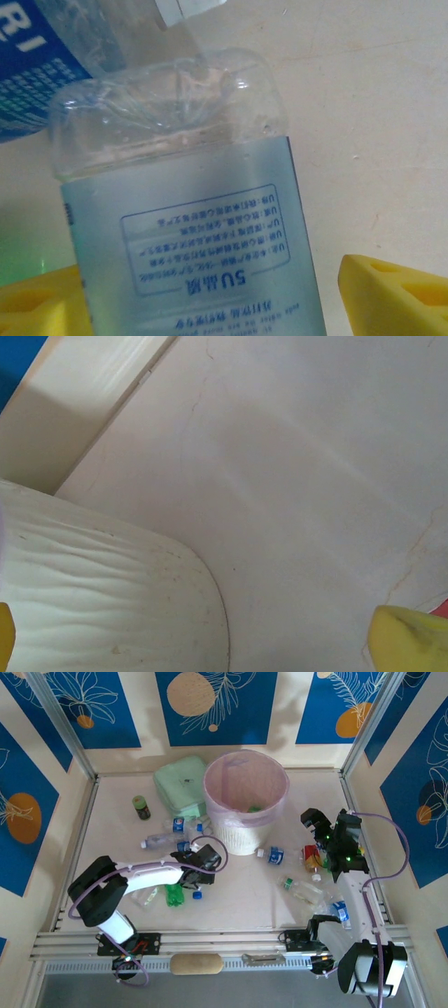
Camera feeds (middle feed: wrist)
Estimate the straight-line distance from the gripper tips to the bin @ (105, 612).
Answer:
Around 14.0 centimeters
